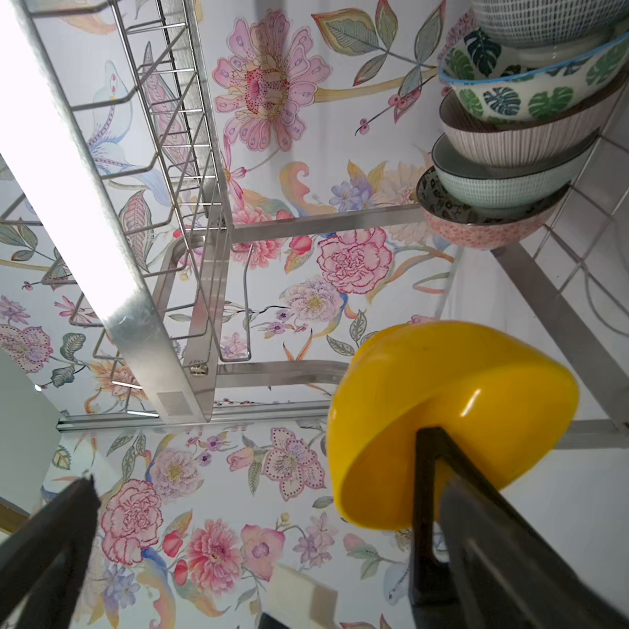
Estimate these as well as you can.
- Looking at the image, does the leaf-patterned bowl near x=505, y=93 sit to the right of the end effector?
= yep
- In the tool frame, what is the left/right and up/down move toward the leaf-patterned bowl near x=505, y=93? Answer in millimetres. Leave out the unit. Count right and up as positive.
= (163, 97)
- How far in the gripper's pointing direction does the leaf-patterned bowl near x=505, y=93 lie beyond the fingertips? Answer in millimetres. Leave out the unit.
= 200
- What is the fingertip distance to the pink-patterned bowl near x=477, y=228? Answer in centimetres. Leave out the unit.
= 28.3
